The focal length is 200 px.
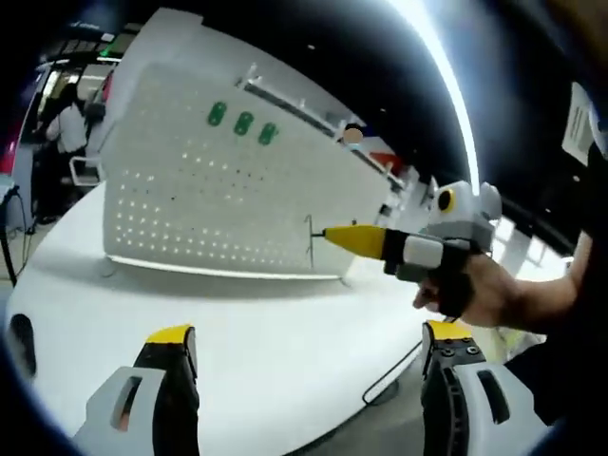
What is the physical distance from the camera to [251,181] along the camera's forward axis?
1.219 feet

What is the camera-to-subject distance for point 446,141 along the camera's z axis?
2.855 metres

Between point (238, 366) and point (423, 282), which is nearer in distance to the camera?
point (423, 282)

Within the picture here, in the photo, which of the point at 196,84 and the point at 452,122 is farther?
the point at 452,122

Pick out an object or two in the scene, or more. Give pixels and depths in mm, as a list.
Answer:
- table (266, 351): 286 mm
- white pegboard mounting plate (228, 180): 344 mm

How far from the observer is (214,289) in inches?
14.59

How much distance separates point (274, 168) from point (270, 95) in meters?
2.188

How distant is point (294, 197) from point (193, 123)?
0.261 meters

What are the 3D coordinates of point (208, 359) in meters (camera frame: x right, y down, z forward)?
(-0.140, 0.181, 0.221)

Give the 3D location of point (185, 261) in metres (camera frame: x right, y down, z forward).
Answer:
(-0.251, 0.060, 0.363)

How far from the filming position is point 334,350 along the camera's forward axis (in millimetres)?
347

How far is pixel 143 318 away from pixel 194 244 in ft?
0.601

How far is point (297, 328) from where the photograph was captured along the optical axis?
374 millimetres

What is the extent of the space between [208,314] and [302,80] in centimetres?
326.1

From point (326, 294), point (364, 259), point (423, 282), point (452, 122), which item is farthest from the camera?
point (452, 122)

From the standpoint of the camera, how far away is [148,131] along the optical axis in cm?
22.0

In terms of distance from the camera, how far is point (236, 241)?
41.1 centimetres

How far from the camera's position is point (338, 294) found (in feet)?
1.891
